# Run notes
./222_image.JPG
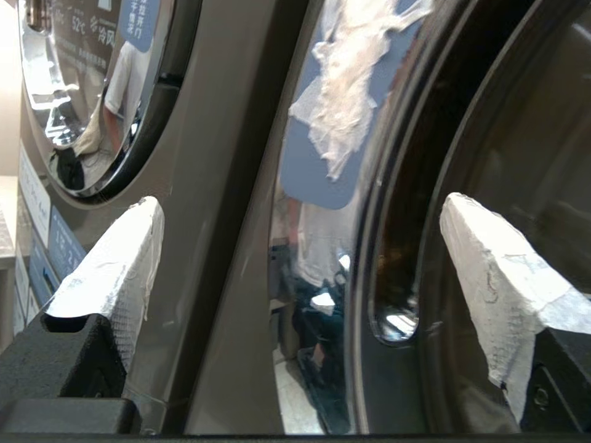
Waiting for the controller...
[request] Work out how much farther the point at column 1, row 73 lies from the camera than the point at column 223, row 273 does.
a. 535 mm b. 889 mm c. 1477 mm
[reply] b. 889 mm
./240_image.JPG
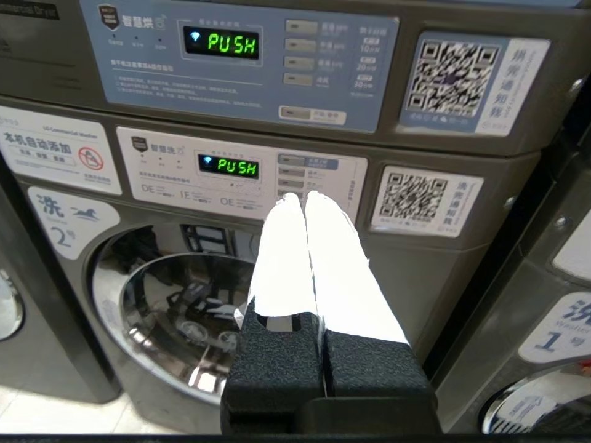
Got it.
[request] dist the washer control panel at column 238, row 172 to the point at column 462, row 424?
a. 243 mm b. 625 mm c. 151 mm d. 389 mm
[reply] b. 625 mm
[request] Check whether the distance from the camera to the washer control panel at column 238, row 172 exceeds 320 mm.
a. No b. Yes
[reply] b. Yes
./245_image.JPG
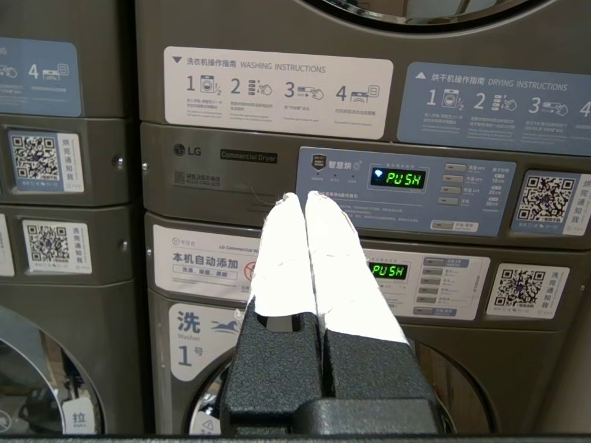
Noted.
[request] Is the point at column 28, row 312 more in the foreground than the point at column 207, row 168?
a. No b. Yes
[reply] a. No
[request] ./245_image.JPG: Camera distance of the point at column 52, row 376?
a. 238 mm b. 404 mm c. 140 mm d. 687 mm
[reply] d. 687 mm
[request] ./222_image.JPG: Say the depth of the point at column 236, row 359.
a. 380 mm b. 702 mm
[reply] a. 380 mm
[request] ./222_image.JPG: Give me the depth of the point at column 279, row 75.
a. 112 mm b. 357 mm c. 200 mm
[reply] b. 357 mm
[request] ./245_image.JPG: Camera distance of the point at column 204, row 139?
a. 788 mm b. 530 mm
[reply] b. 530 mm
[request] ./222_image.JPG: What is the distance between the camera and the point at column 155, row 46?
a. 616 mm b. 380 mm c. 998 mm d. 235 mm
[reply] b. 380 mm
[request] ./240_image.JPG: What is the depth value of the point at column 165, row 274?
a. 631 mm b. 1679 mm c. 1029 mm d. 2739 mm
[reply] a. 631 mm
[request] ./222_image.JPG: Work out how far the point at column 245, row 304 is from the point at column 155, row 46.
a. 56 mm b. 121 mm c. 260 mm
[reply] c. 260 mm
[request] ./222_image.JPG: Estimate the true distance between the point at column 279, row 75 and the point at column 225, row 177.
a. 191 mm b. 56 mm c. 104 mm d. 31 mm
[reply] c. 104 mm
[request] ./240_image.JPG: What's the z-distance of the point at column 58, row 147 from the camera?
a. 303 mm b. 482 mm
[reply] b. 482 mm
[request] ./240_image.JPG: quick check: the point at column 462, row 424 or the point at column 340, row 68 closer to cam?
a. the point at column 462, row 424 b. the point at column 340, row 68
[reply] b. the point at column 340, row 68
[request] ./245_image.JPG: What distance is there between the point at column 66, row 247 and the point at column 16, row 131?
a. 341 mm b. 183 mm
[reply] b. 183 mm
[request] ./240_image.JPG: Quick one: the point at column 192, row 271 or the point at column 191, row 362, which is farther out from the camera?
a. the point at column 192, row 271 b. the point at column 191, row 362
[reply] b. the point at column 191, row 362
